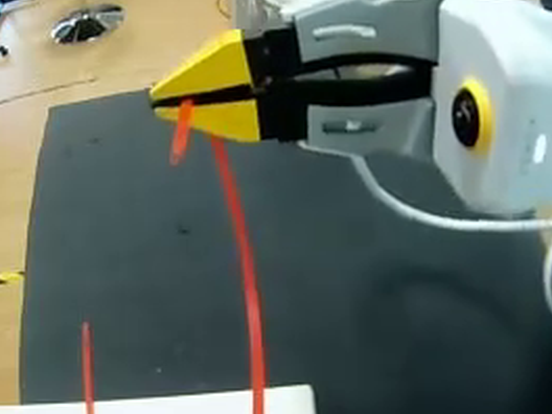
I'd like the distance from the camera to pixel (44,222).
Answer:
50.9 cm
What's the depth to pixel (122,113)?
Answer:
61.4 cm
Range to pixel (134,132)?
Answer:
59.4 cm
